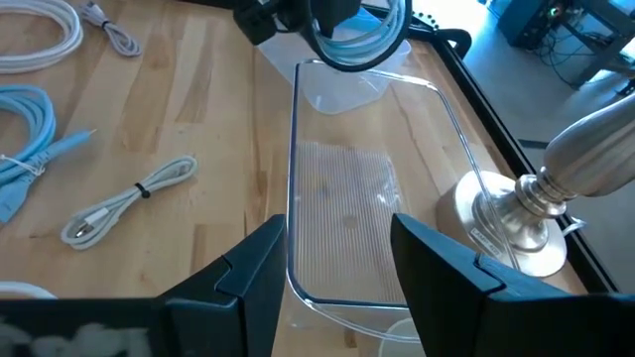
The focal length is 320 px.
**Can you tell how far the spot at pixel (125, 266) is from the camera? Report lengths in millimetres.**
Around 252 mm.

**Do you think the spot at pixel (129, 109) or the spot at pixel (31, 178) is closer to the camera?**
The spot at pixel (31, 178).

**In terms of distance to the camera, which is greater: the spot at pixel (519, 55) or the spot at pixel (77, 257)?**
The spot at pixel (519, 55).

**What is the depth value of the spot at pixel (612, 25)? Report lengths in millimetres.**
Around 2471 mm.

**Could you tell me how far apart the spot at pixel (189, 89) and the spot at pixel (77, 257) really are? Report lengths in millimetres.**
Around 224 mm.

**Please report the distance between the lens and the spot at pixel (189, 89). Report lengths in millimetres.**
Around 392 mm.

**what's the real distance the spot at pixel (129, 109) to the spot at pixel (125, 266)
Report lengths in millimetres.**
Around 183 mm.

